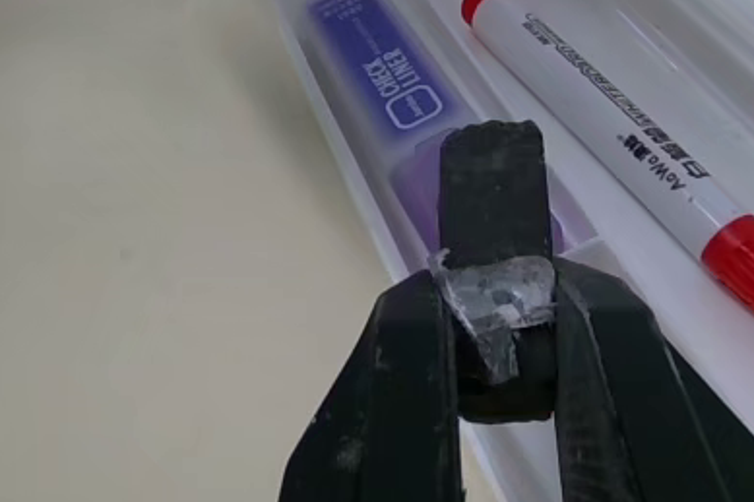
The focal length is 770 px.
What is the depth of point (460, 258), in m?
0.095
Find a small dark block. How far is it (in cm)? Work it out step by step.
Pixel: (493, 210)
Endpoints: (439, 197), (547, 187)
Apparent size = sqrt((547 - 439)**2 + (197 - 187)**2) = 108 px
True size ~ 1.4 cm
Distance from the camera = focal length * true size / apparent size = 770 * 1.4 / 108 = 10.0 cm
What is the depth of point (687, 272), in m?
0.159
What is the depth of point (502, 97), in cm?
19.4
